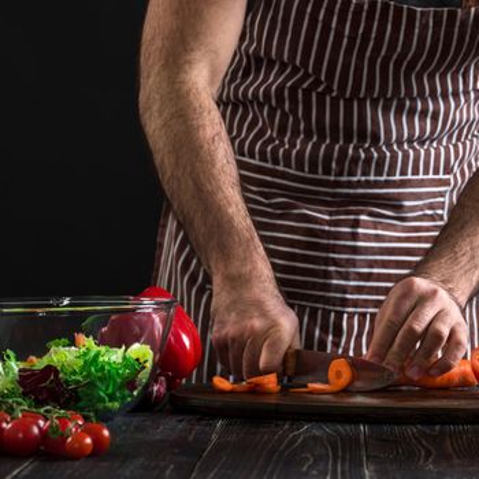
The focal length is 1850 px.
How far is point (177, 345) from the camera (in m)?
2.131
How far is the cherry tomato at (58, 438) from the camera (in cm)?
173.0
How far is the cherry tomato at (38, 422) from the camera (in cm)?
175.2
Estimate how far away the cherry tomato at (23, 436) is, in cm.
173.4
